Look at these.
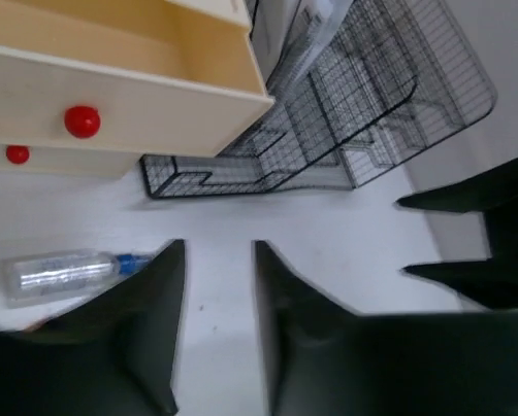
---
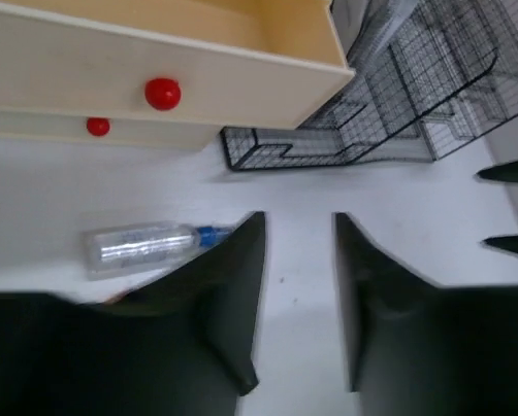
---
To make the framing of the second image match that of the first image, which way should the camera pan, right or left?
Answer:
right
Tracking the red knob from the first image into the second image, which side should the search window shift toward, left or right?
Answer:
right
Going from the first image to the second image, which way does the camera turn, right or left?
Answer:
left
